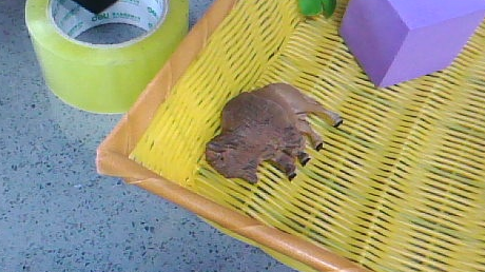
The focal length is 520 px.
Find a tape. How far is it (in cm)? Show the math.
Position in the image: (105, 46)
Edge pixels: (38, 61), (187, 20)
Size in pixels = sqrt((187 - 38)^2 + (61 - 20)^2) = 155 px
Real size ≈ 10.4 cm
Distance = focal length * real size / size in pixels = 520 * 10.4 / 155 = 34.9 cm
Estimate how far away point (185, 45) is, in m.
0.291
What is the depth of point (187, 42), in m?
0.292
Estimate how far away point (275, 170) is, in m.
0.321
